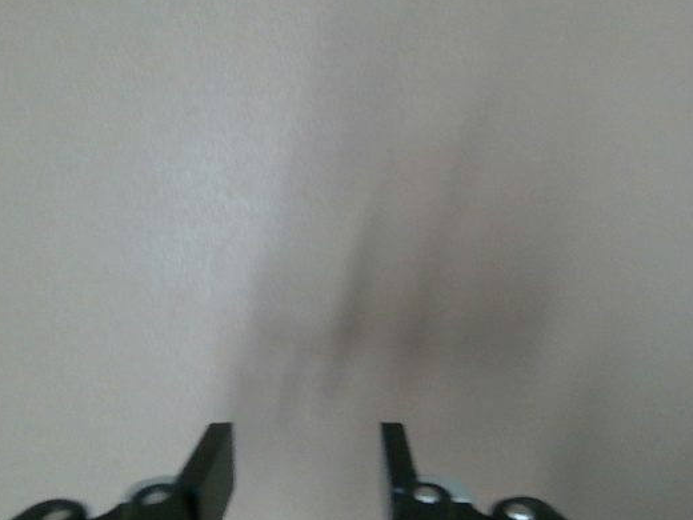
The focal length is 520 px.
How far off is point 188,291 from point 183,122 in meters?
0.07

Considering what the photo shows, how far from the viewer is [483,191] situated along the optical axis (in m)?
0.22

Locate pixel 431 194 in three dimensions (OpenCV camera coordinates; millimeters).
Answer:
(35, -28, 217)

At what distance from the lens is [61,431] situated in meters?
0.22

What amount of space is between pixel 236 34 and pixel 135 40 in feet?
0.14

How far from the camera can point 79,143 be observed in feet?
0.69

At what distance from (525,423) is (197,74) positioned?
0.666ft

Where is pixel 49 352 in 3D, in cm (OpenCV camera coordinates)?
(-12.5, 3.9, 21.5)

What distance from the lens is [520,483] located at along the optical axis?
22.6 cm

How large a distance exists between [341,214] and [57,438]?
0.15 meters

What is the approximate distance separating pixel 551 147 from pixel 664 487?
0.16 metres

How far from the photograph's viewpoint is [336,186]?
21.6 centimetres

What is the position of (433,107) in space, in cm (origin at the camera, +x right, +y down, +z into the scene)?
(3.6, -6.4, 21.5)

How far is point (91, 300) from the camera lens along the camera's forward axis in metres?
0.21

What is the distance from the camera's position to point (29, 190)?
0.21 meters

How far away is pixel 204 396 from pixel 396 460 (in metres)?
0.11

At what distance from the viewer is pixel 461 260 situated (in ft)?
0.72

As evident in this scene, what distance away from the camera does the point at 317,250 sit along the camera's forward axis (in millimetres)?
217
